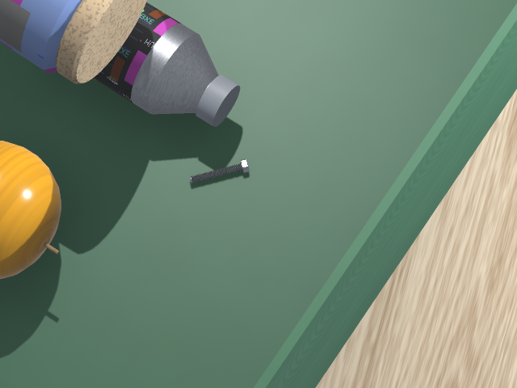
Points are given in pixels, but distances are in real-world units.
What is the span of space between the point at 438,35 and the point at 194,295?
0.765 feet

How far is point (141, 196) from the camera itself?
1159 millimetres

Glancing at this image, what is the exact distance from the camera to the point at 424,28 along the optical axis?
3.914ft

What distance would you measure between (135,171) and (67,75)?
107mm

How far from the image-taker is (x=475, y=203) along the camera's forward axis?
1156mm

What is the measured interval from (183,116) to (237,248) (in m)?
0.095

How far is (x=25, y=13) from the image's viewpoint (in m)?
1.058

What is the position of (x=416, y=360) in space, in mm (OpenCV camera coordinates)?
(96, 101, 1123)

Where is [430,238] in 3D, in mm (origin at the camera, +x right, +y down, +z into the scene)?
(107, 28, 1148)

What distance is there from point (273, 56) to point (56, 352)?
23.7 centimetres

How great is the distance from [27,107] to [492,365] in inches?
13.24

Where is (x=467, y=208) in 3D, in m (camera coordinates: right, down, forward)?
(0.131, 0.009, 1.155)

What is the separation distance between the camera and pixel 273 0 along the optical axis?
1202 mm

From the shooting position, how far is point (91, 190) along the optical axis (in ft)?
3.808

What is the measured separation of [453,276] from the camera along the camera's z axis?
1.140 meters

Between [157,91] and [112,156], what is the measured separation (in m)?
0.061

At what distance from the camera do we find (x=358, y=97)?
46.38 inches

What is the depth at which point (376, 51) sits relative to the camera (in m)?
1.188
